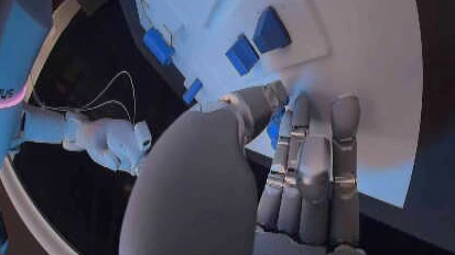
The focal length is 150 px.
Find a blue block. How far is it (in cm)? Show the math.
Location: (241, 55)
Edges: (234, 43), (251, 67)
Span in the image = sqrt((251 - 234)^2 + (67 - 43)^2) = 29 px
Real span: about 2.0 cm
Depth = focal length * real span / span in the image = 150 * 2.0 / 29 = 10.3 cm
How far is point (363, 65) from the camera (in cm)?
6.9
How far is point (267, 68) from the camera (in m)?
0.122
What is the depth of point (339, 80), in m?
0.088
